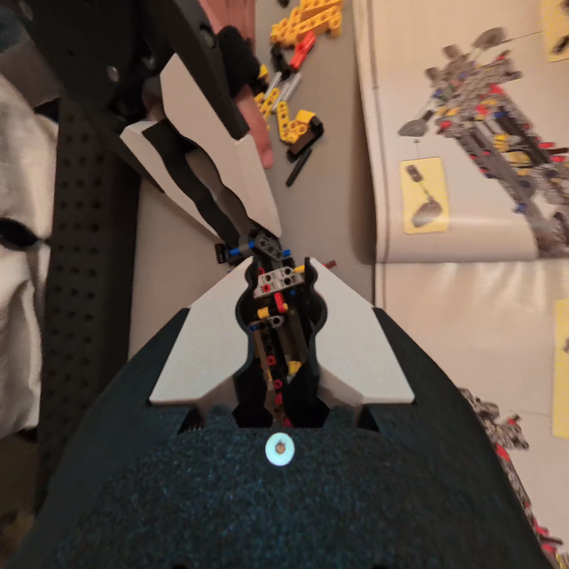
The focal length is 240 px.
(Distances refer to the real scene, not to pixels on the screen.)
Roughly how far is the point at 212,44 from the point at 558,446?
27.9cm

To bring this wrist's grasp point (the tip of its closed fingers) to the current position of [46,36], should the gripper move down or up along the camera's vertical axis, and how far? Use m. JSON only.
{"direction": "up", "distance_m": 0.103}

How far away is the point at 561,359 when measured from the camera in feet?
0.456

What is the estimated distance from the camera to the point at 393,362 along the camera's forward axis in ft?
0.237

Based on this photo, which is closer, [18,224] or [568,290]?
[568,290]

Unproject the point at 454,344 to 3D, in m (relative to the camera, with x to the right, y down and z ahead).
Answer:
(0.111, 0.039, 0.156)

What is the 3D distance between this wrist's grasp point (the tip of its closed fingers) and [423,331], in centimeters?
10.6

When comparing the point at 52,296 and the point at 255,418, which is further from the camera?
the point at 52,296

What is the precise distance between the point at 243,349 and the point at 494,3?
254mm

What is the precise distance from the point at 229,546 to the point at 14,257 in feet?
1.057

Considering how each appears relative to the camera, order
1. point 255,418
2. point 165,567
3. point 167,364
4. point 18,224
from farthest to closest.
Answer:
point 18,224 > point 255,418 > point 167,364 > point 165,567

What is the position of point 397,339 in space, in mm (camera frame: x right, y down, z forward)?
(38, 18, 80)

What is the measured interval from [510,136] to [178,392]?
210 millimetres

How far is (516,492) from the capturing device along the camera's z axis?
0.146 meters

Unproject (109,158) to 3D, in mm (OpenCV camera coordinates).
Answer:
(-164, -118, 224)

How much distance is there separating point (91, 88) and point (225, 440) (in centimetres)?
17.9

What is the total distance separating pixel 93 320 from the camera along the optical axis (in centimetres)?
23.1

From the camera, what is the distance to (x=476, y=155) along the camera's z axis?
0.459 ft

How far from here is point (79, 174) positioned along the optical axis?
0.235m

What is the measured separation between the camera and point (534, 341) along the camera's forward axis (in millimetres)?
143

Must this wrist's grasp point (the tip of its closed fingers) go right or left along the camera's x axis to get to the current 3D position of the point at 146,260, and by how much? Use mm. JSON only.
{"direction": "left", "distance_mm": 136}

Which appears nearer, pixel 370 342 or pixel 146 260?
pixel 370 342

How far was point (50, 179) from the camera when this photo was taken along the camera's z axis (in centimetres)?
26.3

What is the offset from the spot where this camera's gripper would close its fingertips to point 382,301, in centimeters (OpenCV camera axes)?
(7.1, 2.7, 1.8)

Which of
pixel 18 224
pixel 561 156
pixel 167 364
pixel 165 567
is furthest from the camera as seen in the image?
pixel 18 224

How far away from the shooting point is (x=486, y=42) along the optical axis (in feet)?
0.489

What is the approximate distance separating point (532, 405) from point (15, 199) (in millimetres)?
454
